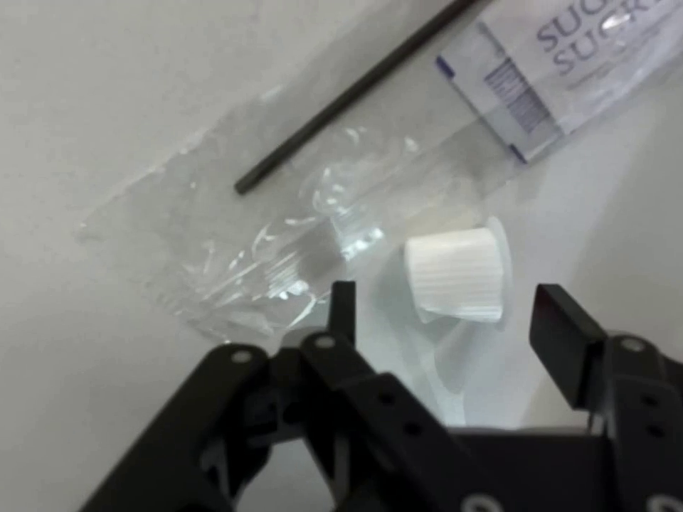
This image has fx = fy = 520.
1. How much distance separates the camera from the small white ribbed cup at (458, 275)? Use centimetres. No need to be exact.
approx. 15 centimetres
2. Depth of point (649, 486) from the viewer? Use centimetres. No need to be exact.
approx. 7 centimetres
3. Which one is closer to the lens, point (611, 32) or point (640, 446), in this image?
point (640, 446)
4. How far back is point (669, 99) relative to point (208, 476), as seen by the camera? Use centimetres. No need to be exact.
approx. 7 centimetres
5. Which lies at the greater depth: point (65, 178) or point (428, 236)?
point (428, 236)
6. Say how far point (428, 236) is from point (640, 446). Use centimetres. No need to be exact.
approx. 9 centimetres
